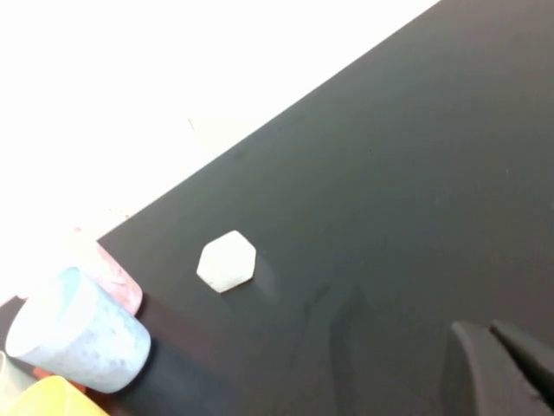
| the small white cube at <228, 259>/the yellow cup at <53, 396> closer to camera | the yellow cup |
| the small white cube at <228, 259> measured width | 2.0 inches |
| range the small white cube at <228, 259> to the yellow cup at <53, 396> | 5.7 inches |
